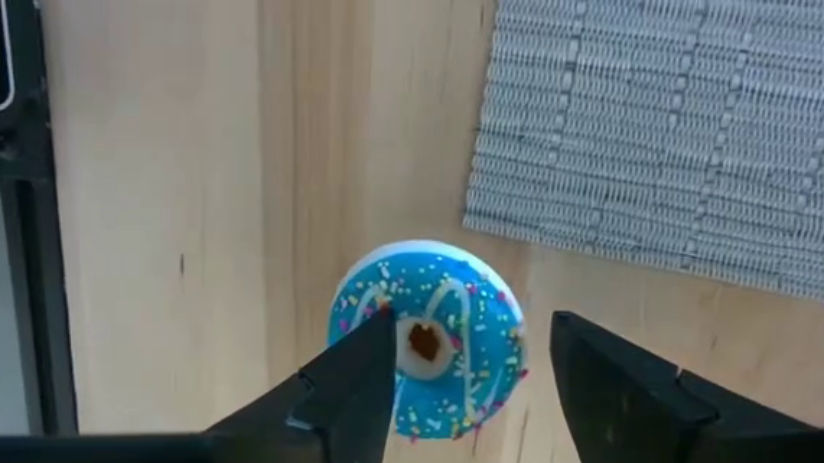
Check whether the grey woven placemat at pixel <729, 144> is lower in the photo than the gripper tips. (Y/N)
N.

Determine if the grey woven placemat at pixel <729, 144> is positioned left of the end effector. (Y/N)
N

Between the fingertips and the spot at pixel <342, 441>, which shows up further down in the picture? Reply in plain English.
The spot at pixel <342, 441> is further down in the picture.

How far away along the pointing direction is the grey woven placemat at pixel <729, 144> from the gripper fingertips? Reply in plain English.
The gripper's remaining advance to be level with the grey woven placemat at pixel <729, 144> is 11 millimetres.

